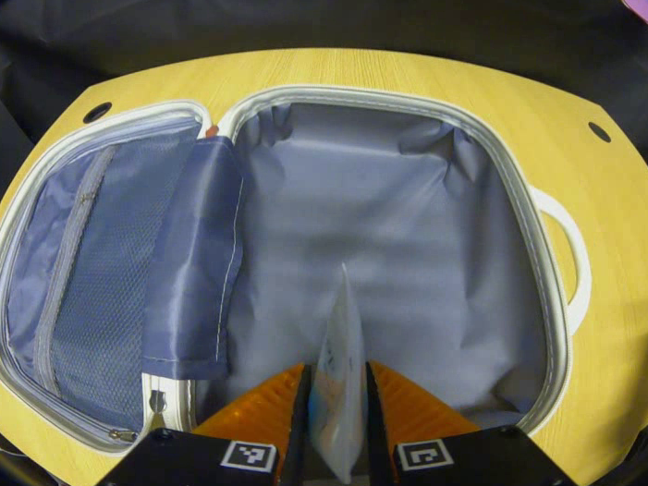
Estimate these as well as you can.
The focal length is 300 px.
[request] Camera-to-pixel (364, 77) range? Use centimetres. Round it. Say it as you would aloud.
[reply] Thirty-five centimetres
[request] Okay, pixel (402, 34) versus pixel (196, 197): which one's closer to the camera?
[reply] Pixel (196, 197)
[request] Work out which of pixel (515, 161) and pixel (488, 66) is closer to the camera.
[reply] Pixel (515, 161)
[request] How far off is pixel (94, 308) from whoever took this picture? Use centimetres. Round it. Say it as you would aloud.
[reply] Sixteen centimetres
